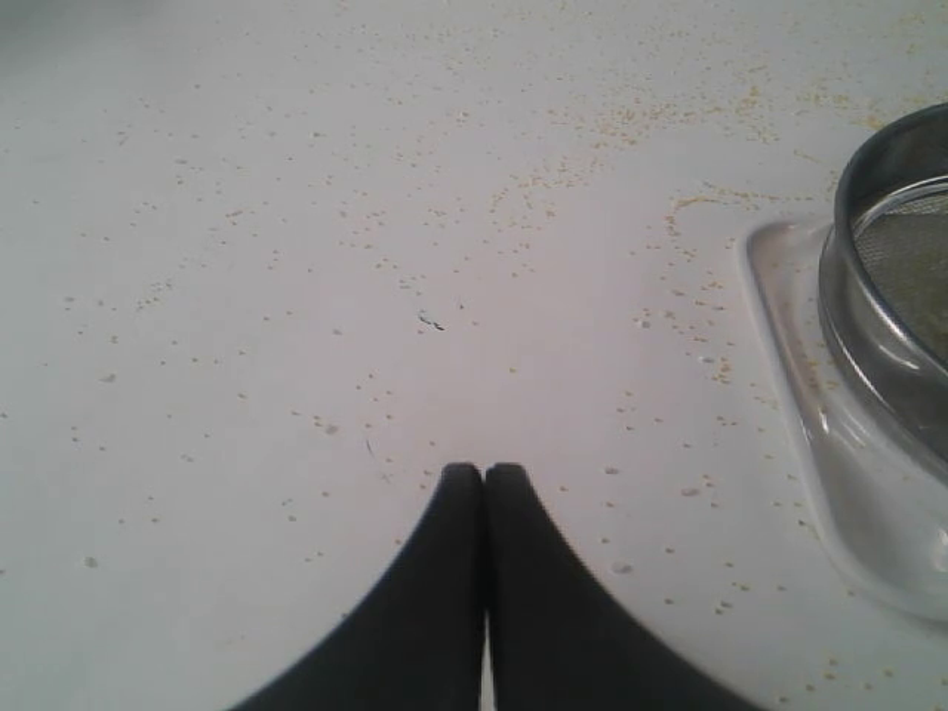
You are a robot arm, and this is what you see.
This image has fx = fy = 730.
Side of the sieve with respect to the end effector: left or right?
Answer: right
Find the depth of the sieve.
Answer: about 0.329 m
